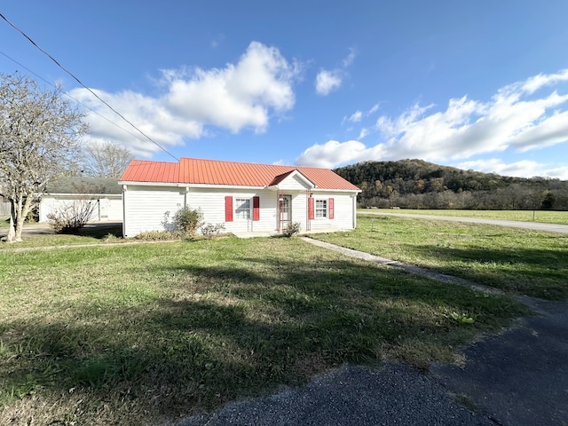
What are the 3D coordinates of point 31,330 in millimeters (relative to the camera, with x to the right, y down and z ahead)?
(-3182, 1482, 3195)

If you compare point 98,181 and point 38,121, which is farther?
point 98,181

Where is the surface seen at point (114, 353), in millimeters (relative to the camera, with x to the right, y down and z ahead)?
(-1821, 1507, 2717)

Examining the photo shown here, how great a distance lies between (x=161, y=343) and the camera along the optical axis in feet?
9.57

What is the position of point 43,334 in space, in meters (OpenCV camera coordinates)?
(-2.96, 1.49, 3.11)

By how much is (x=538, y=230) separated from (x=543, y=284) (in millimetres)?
12755

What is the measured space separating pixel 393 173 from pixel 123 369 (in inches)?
2817

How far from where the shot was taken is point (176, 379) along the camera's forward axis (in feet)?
7.72

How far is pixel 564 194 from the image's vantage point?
32.4 meters

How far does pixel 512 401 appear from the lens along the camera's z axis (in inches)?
83.7

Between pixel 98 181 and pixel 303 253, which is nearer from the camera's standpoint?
pixel 303 253

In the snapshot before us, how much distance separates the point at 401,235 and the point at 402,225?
5.45 meters

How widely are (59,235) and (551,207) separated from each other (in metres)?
51.7

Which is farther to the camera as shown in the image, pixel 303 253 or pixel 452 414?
pixel 303 253

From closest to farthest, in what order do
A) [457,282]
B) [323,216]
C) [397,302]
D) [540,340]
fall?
[540,340] < [397,302] < [457,282] < [323,216]

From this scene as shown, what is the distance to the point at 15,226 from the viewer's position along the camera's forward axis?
447 inches

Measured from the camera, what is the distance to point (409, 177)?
63344mm

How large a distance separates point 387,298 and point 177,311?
347 cm

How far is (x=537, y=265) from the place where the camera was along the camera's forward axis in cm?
685

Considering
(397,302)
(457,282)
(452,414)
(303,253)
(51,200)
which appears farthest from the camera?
(51,200)

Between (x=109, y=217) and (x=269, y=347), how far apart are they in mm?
26195

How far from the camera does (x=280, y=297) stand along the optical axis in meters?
4.45

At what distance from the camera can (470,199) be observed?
4125 cm
